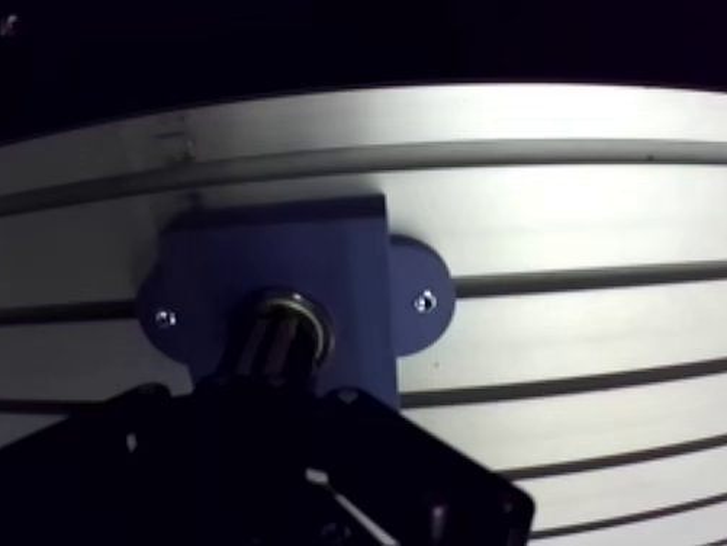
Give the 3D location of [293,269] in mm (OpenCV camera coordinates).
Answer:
(-22, -1, 177)

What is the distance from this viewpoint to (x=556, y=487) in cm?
24.7

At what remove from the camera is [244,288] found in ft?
0.588

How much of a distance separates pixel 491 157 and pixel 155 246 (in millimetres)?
126

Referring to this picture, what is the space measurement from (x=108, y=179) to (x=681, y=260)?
0.741 feet

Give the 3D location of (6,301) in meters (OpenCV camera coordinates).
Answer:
(-0.157, 0.011, 0.208)

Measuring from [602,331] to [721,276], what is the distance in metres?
0.061

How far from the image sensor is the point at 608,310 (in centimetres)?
20.6

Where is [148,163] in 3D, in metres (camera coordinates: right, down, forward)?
(-0.076, -0.039, 0.185)

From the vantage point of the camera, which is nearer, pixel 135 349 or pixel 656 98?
pixel 656 98

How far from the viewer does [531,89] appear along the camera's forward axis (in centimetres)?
17.4

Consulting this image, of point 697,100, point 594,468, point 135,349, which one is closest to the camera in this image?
point 697,100

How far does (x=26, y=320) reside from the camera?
216 millimetres

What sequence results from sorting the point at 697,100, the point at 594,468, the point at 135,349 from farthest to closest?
the point at 594,468 → the point at 135,349 → the point at 697,100

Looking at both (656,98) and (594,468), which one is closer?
(656,98)

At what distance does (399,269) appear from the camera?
0.630 feet

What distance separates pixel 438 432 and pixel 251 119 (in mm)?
148

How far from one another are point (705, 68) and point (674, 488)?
21.4cm

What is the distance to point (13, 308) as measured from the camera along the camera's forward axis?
0.710 feet

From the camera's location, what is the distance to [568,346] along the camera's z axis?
0.699 ft

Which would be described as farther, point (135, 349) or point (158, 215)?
point (135, 349)

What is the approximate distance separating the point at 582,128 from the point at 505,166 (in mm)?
31

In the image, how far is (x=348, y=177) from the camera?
0.616ft
